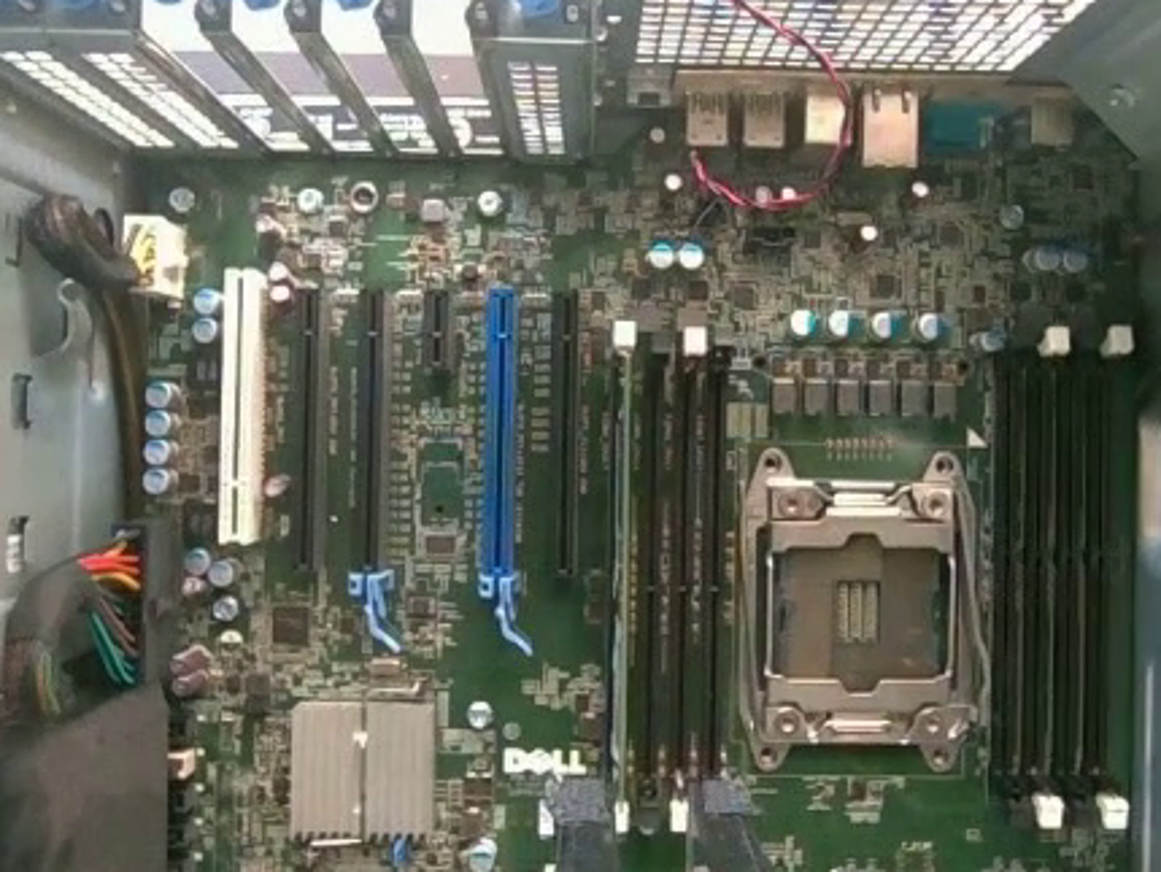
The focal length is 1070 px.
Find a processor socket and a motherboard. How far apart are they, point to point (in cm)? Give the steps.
Processor socket: at (859, 603), depth ≈ 34.5 cm
Motherboard: at (603, 473), depth ≈ 34.7 cm
Offset in the image plane ≈ 9.3 cm
Depth offset = 34.7 - 34.5 = 0.2 cm
Total distance = √(offset in the image plane² + depth offset²) = √(9.3² + 0.2²) = 9.3 cm
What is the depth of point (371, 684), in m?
0.34
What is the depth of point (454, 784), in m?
0.34
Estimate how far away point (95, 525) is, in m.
0.33
